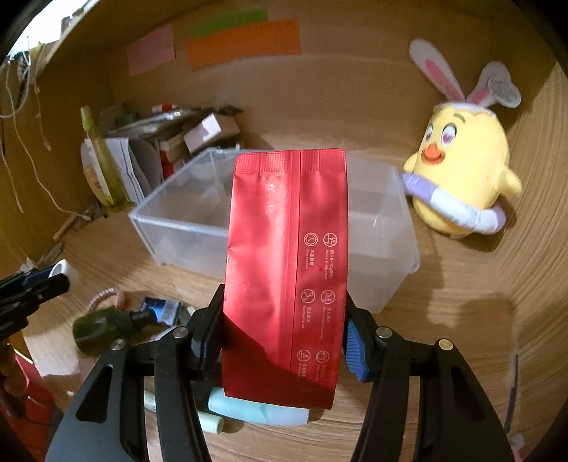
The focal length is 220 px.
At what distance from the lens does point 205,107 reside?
0.349 metres

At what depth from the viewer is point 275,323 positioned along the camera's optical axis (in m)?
0.088

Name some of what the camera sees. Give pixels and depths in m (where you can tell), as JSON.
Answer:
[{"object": "red foil pouch", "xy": [287, 269], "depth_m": 0.090}, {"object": "clear plastic bin", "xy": [177, 227]}]

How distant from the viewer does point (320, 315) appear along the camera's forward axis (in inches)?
3.34

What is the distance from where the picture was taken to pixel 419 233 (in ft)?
0.815

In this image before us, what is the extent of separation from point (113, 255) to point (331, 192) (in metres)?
0.317

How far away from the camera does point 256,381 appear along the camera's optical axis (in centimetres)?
8.6

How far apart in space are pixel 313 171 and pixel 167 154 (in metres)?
0.320

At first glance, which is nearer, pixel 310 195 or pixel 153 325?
pixel 310 195

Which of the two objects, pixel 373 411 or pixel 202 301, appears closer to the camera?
pixel 373 411

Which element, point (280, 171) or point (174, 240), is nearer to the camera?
point (280, 171)

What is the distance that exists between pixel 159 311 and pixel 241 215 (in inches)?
6.09

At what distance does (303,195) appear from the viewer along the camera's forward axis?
0.093 meters

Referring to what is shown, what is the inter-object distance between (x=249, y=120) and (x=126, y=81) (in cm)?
34.7

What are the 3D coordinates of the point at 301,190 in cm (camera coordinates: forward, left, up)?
(9.3, -0.9, 2.0)

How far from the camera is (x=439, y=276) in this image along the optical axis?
0.195 metres

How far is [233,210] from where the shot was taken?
0.100 metres

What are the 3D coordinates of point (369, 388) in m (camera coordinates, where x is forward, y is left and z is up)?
(0.128, -0.069, -0.117)
